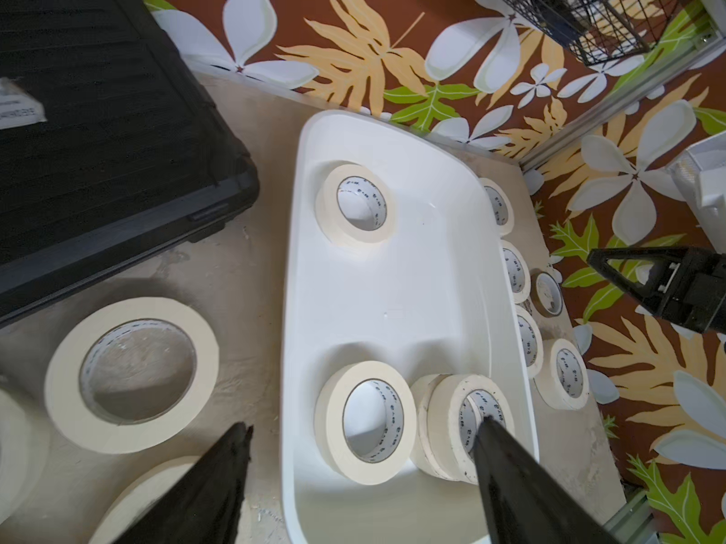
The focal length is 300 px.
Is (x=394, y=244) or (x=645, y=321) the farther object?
(x=645, y=321)

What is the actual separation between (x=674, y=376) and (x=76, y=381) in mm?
901

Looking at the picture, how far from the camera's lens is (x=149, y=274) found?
0.314m

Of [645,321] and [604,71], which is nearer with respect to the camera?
[604,71]

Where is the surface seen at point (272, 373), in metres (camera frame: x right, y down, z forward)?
(-0.100, 0.105, 0.343)

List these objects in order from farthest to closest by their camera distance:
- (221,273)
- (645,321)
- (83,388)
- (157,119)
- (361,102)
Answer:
(645,321), (361,102), (221,273), (157,119), (83,388)

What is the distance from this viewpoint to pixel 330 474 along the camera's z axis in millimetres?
340

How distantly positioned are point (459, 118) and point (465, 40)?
0.562ft

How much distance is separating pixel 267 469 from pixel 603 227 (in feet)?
2.620

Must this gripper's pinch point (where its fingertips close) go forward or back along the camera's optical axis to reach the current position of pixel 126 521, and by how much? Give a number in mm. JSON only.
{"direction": "forward", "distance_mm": 135}

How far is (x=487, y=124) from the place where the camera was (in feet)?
2.182

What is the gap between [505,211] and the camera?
2.024 feet

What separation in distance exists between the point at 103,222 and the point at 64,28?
17.6cm

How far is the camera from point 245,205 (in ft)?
1.103

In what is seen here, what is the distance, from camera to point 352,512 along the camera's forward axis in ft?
1.092

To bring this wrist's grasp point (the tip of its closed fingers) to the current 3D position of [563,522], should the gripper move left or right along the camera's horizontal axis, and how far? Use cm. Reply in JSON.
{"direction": "right", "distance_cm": 3.7}

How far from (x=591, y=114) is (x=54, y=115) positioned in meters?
0.909

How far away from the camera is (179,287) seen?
32.4 cm

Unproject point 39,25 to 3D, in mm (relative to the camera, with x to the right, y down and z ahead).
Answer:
(-274, -196, 261)

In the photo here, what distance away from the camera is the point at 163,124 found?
0.287 metres

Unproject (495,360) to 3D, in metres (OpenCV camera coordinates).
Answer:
(0.194, 0.121, 0.442)

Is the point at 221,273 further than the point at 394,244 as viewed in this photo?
No

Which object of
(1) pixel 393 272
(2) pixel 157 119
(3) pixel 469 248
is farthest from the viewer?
(3) pixel 469 248

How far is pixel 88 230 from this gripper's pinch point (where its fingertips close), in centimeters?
26.6

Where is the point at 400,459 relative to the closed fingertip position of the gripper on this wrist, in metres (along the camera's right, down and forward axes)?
(0.041, 0.148, 0.248)

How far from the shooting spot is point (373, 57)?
47.6cm

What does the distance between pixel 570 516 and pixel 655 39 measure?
79.9cm
